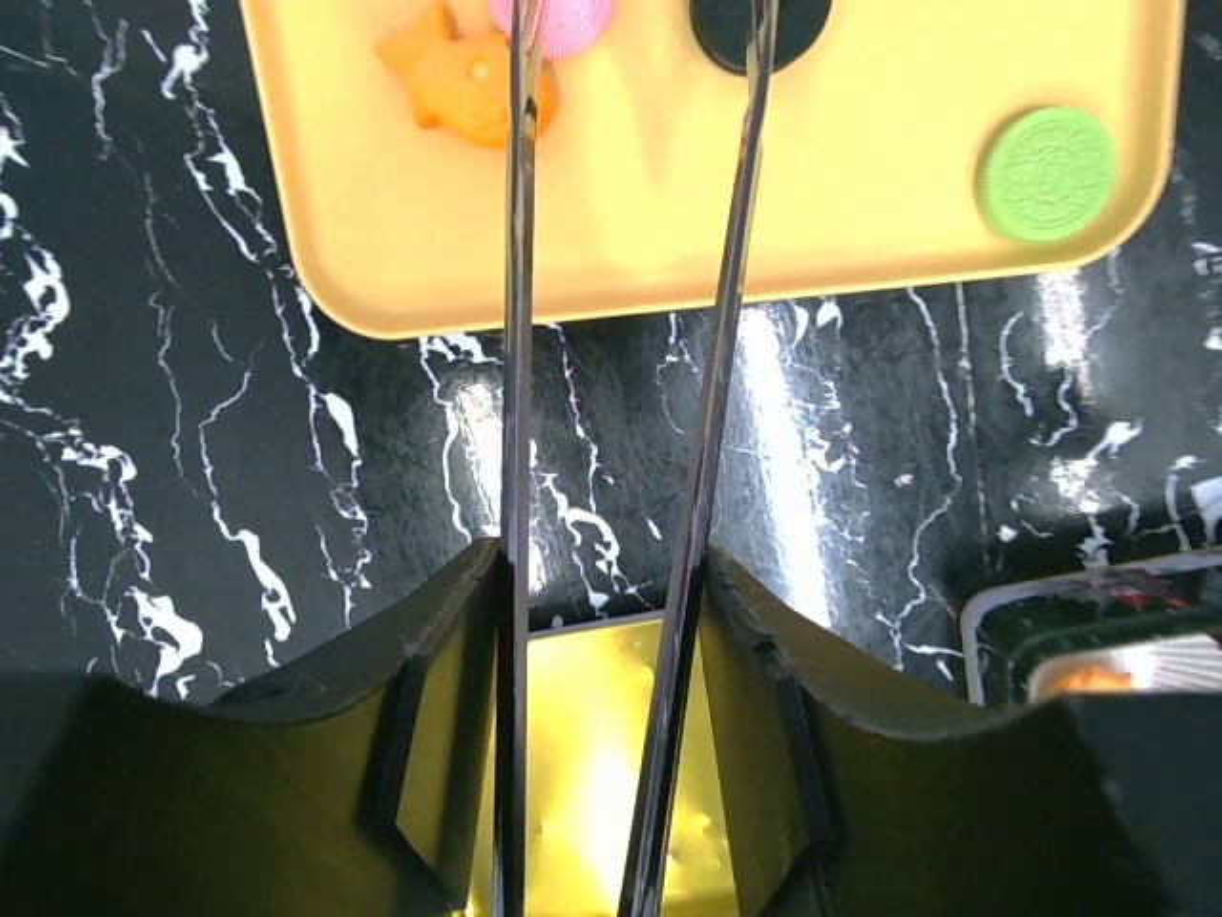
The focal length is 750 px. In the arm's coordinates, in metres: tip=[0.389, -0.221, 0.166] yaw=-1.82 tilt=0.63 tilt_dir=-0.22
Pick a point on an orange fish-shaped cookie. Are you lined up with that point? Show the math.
Orange fish-shaped cookie: pixel (455, 77)
Spot straight below the gripper: (617, 427)
Offset right in the image ≈ -0.056 m
Offset up in the image ≈ 0.122 m
Image right, in the arm's axes = (cos(yaw), sin(yaw)) = (cos(-1.82), sin(-1.82)) = (-0.247, -0.969)
Image up, in the arm's axes = (-sin(yaw), cos(yaw)) = (0.969, -0.247)
Move = offset right · image right + offset up · image up = -0.056 · (-0.247, -0.969) + 0.122 · (0.969, -0.247) = (0.132, 0.024) m
Target = tip + move = (0.389, -0.221) + (0.132, 0.024) = (0.521, -0.197) m
Length of the move = √(0.132² + 0.024²) = 0.134 m
Lined up (within 0.02 m)? 0.134 ≥ 0.02, so no
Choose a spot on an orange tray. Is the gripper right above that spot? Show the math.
Orange tray: pixel (884, 119)
Spot straight below the gripper: (617, 427)
Offset right in the image ≈ 0.093 m
Offset up in the image ≈ 0.113 m
Image right, in the arm's axes = (cos(yaw), sin(yaw)) = (cos(-1.82), sin(-1.82)) = (-0.247, -0.969)
Image up, in the arm's axes = (-sin(yaw), cos(yaw)) = (0.969, -0.247)
Move = offset right · image right + offset up · image up = 0.093 · (-0.247, -0.969) + 0.113 · (0.969, -0.247) = (0.087, -0.118) m
Target = tip + move = (0.389, -0.221) + (0.087, -0.118) = (0.476, -0.339) m
Length of the move = √(0.087² + (-0.118)²) = 0.147 m
Lined up (within 0.02 m)? 0.147 ≥ 0.02, so no
